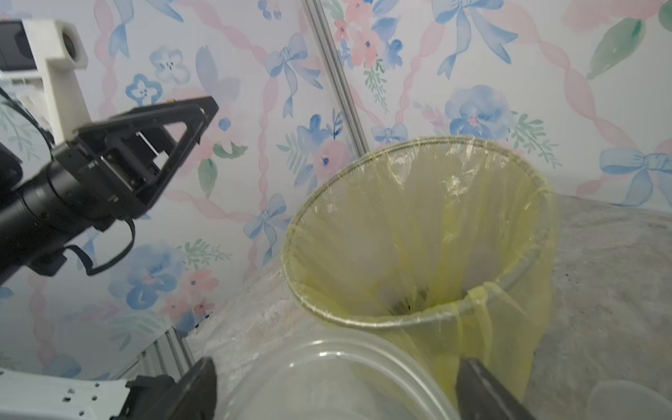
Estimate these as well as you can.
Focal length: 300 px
- Find the distance between the surface at (177, 414) and the camera. Reply in plain English.
- The surface at (177, 414) appears at a camera distance of 0.069 m.
- Compute the depth of the surface at (163, 61) in camera coordinates. Reply in plain English.
- The surface at (163, 61) sits 0.612 m from the camera.
- how about the surface at (642, 83), is it farther than 0.9 m from the camera
Yes or no?
- No.
- What's the distance from my viewpoint to the surface at (659, 367)? Reply in plain English.
- The depth of the surface at (659, 367) is 0.349 m.
- Say the depth of the surface at (9, 385). Reply in plain English.
- Seen from the camera, the surface at (9, 385) lies at a depth of 0.396 m.
- Which object has the greater depth, the surface at (651, 297) or the surface at (577, 50)? Reply in plain English.
- Seen from the camera, of the surface at (651, 297) and the surface at (577, 50) the further one is the surface at (577, 50).
